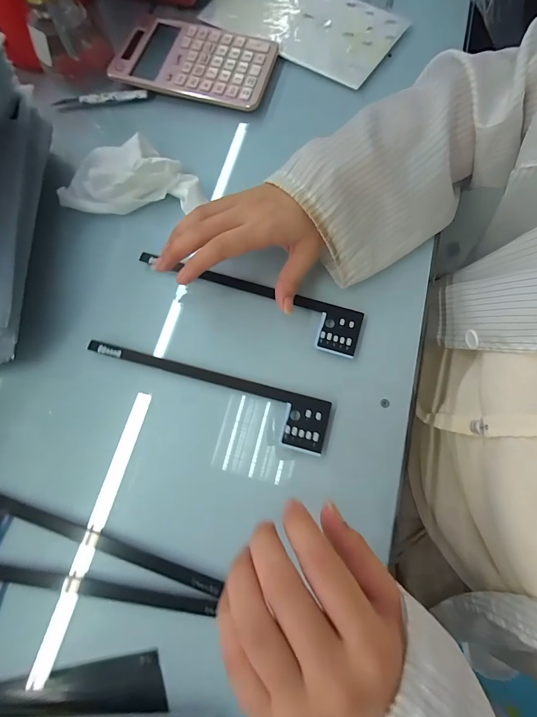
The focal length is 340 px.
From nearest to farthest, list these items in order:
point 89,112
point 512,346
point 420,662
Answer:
1. point 420,662
2. point 512,346
3. point 89,112

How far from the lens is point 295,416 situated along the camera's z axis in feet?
0.939

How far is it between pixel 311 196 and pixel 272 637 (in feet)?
0.907

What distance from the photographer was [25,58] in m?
0.389

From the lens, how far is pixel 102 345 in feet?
1.019

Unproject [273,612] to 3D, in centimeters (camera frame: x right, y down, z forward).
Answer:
(0.3, 11.3, 15.8)

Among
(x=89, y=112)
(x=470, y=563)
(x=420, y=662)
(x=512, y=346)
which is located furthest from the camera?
(x=89, y=112)

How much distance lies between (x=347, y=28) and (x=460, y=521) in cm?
56.4

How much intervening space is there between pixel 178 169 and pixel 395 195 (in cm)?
22.1

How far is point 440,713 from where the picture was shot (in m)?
0.160

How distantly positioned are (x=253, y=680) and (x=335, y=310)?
0.249 m

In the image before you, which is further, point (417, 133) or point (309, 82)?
point (309, 82)

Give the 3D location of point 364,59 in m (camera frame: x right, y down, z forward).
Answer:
(0.113, -0.353, 0.370)

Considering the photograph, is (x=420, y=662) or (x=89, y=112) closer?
(x=420, y=662)

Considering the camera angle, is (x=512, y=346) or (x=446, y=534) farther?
(x=446, y=534)

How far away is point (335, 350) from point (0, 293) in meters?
0.284

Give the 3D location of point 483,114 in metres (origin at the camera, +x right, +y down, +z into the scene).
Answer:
(0.184, -0.209, 0.265)

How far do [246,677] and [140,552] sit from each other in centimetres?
14.5

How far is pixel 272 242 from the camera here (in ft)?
0.888

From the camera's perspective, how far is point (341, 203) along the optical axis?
26.2 centimetres

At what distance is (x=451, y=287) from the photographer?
32.7 centimetres

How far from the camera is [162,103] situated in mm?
382

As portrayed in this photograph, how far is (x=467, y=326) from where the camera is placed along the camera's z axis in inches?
11.31
